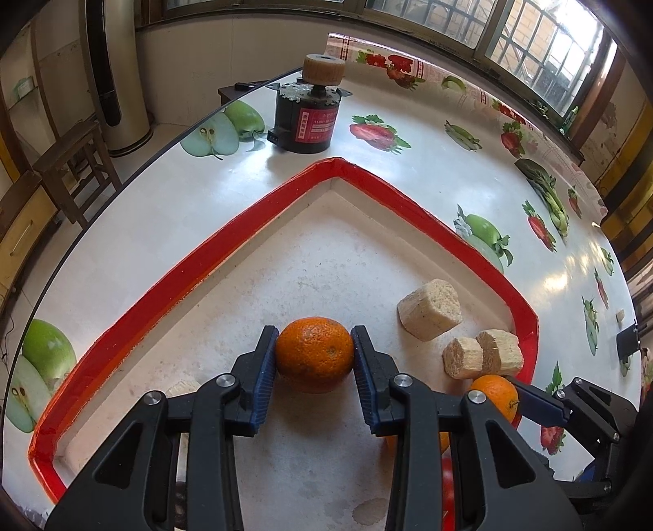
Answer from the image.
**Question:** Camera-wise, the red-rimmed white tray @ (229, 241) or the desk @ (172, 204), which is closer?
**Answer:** The red-rimmed white tray is in front.

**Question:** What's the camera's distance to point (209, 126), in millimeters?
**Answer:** Maybe 186 millimeters.

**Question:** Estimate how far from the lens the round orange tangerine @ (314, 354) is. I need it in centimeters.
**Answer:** 9.8 centimeters, roughly.

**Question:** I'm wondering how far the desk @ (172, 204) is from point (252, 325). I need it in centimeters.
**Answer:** 10.4 centimeters or so.

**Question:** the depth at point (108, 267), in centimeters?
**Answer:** About 11.9 centimeters from the camera.

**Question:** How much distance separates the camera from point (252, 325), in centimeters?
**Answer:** Roughly 13.0 centimeters.

